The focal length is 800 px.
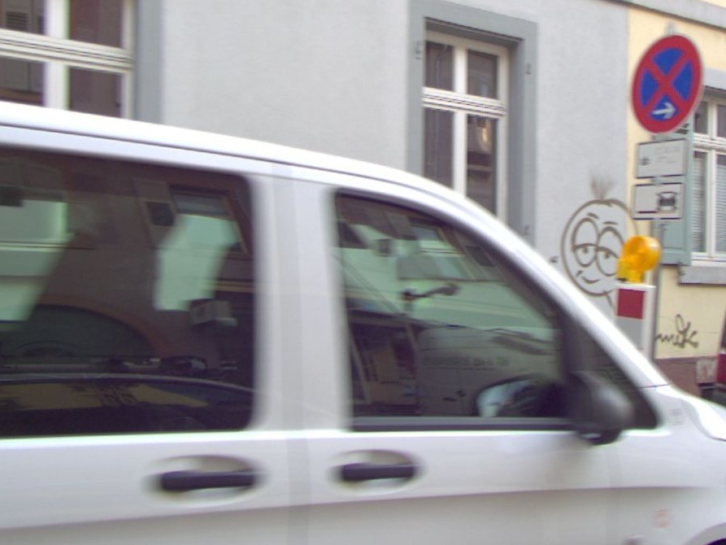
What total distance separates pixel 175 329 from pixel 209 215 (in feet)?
0.86

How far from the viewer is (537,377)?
2403 millimetres

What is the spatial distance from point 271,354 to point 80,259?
0.46 metres

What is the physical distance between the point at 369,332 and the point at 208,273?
398 millimetres

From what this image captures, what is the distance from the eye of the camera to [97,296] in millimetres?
1680

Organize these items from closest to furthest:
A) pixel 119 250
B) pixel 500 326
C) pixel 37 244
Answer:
pixel 37 244 < pixel 119 250 < pixel 500 326

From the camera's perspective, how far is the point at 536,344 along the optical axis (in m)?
2.35

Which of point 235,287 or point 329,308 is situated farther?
point 329,308

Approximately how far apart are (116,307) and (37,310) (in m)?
0.16

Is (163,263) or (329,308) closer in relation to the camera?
(163,263)

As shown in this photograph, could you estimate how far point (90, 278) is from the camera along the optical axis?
5.54 feet

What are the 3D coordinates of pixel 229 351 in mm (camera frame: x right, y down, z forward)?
(-306, 176, 1842)

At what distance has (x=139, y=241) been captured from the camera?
1.75 metres

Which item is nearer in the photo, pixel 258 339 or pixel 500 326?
pixel 258 339

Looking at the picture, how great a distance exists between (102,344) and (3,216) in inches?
12.2

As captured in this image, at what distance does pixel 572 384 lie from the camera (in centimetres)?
223

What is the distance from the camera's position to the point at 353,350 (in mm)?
1947

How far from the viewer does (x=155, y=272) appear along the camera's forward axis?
67.8 inches

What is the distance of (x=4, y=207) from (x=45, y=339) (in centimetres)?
28

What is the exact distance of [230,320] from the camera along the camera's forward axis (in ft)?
6.14

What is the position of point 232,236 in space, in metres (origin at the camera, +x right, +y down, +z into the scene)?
(-0.31, -0.08, 1.91)

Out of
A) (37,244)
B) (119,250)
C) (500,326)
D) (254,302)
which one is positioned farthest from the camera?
(500,326)

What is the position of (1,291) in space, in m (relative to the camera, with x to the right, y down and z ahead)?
(-0.71, 0.04, 1.60)
